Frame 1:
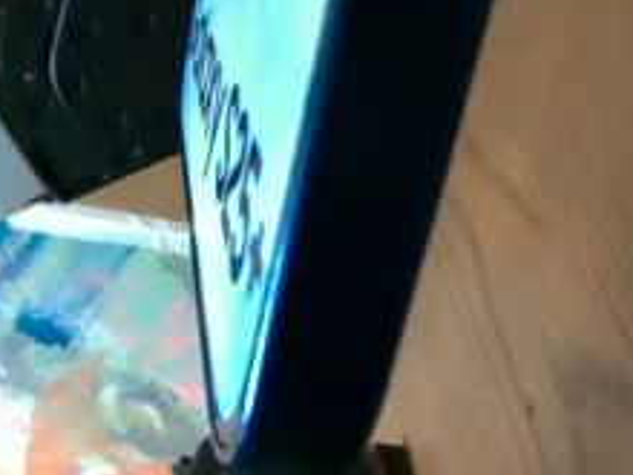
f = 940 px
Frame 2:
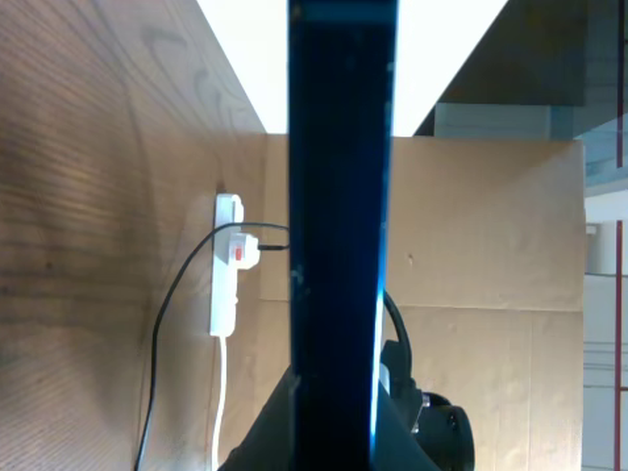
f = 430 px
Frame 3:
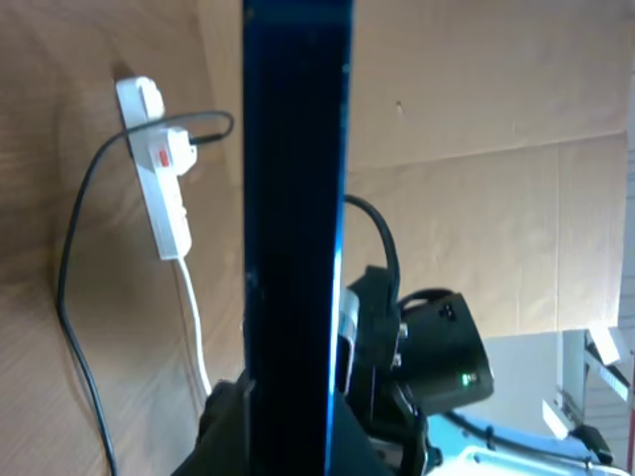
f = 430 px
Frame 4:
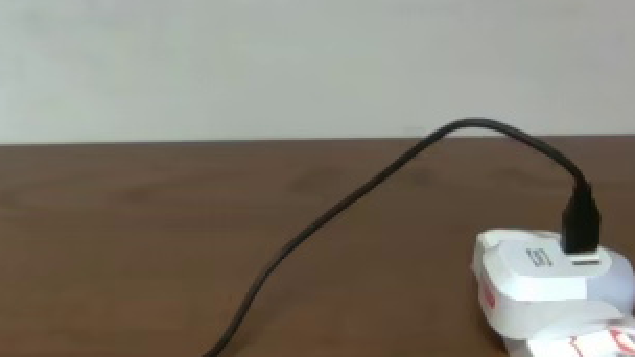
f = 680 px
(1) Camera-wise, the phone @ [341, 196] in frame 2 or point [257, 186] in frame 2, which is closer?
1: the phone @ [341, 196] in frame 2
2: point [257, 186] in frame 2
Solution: 1
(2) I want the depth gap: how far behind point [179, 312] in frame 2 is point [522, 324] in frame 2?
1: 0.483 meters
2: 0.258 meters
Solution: 1
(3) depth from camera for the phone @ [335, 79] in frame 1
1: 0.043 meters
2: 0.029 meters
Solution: 1
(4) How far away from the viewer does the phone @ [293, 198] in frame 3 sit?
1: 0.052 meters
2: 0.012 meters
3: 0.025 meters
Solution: 1
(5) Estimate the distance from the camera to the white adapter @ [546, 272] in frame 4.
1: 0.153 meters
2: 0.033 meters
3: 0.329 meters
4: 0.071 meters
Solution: 3
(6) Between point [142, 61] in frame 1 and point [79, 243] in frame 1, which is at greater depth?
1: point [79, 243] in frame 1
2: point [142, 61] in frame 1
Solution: 1
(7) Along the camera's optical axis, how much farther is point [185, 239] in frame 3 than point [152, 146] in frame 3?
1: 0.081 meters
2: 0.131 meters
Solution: 1
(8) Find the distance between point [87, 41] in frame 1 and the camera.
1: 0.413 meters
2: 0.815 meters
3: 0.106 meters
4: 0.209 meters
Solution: 4
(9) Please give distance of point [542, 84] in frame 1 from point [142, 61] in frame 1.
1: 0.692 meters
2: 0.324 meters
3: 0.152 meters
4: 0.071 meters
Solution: 2
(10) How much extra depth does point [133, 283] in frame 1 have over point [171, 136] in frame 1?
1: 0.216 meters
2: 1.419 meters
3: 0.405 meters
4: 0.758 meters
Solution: 4
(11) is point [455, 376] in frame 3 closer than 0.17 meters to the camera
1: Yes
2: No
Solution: 2
